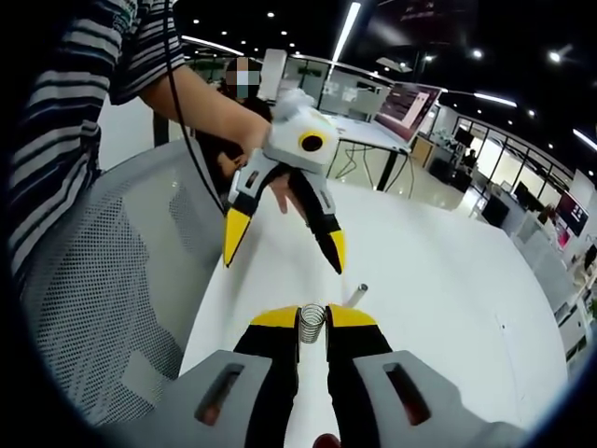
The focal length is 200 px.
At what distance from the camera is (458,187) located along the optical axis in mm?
3894

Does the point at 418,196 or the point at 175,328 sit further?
the point at 418,196

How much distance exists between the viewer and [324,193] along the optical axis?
0.788ft

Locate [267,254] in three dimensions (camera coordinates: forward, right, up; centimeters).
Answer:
(30.7, -6.2, -5.2)

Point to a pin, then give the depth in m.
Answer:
(354, 295), 0.225 m

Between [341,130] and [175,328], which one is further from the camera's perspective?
[341,130]

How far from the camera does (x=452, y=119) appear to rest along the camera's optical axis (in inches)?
163.21

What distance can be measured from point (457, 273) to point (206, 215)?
52.7cm

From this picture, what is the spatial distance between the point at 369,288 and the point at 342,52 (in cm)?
611.6

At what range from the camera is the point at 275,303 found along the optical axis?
24.0cm

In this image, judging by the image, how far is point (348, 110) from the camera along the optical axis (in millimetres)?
4628

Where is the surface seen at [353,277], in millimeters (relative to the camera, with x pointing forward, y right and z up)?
(302, 74, -90)

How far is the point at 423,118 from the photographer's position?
0.473m

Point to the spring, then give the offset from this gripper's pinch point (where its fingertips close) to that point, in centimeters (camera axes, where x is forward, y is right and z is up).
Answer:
(312, 316), offset (-1.0, 0.0, 0.1)

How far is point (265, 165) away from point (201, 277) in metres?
0.182

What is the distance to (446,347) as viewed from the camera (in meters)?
0.204

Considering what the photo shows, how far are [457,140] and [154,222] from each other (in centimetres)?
534.2

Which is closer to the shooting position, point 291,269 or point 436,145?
point 291,269

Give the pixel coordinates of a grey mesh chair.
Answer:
(103, 280)

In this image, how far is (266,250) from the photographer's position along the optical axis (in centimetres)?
31.4
